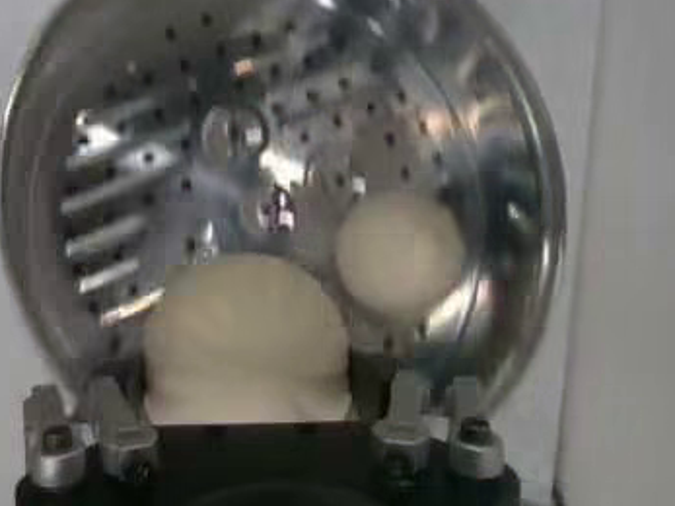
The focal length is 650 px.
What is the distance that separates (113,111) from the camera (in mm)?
364

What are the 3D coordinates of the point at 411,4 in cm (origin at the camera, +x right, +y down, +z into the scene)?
(4.2, -14.6, 38.3)

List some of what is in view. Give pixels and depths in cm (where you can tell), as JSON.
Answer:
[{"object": "perforated tray", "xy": [170, 152], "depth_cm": 37.5}, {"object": "held baozi", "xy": [248, 339]}]

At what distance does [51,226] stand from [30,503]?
0.241 metres

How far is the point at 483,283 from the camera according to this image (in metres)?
0.383

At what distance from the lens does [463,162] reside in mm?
405

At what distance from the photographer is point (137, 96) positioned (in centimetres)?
37.0

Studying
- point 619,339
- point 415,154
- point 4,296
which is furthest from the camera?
point 619,339

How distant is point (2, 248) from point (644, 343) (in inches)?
18.98

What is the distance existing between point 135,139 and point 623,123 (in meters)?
0.463

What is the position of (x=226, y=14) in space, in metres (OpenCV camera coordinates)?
(-0.070, -0.149, 0.392)

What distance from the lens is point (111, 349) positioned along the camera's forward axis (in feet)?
1.155

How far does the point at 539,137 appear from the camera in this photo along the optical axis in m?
0.366

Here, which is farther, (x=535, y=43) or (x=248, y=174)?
(x=535, y=43)

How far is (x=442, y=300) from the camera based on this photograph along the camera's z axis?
38.8cm

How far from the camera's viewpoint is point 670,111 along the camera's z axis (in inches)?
22.75

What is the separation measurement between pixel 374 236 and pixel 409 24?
0.132 meters

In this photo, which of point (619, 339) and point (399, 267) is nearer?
point (399, 267)
